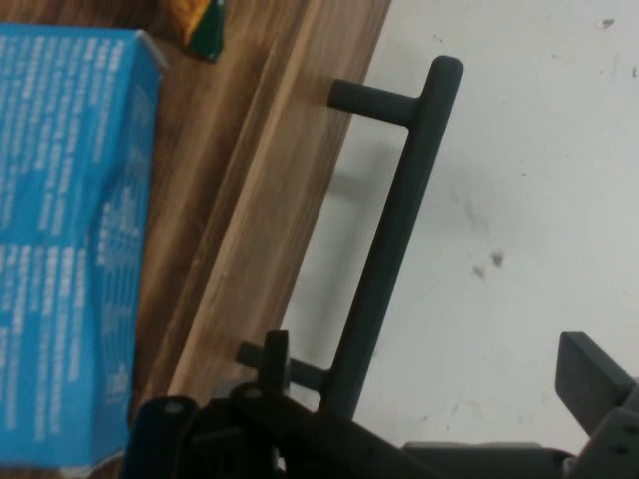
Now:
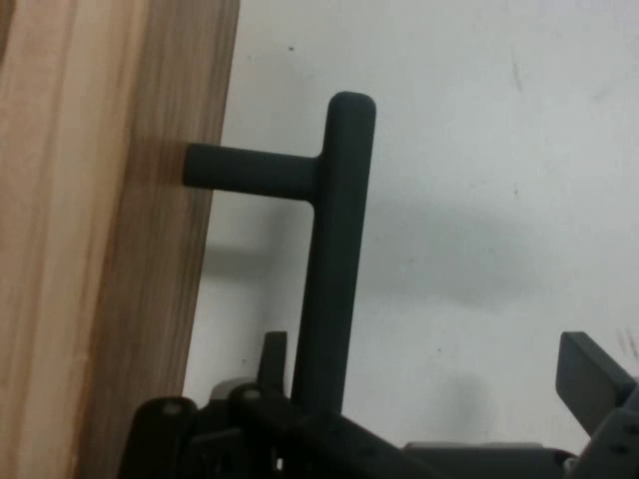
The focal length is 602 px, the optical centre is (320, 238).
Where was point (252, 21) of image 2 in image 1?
out of view
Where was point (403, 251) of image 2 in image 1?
out of view
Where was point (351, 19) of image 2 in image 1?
out of view
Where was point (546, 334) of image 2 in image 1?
out of view
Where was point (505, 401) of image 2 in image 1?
out of view
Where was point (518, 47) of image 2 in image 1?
out of view
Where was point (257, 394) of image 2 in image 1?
on the gripper
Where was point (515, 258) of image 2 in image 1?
out of view
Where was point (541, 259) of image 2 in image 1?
out of view
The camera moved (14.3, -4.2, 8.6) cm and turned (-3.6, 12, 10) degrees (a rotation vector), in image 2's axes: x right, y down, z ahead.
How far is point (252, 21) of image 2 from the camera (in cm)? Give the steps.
In image 1: out of view, so can't triangulate
Depth by eye ≈ 26.5 cm
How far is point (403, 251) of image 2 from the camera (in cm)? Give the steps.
In image 1: out of view, so can't triangulate
Depth by eye ≈ 25.4 cm
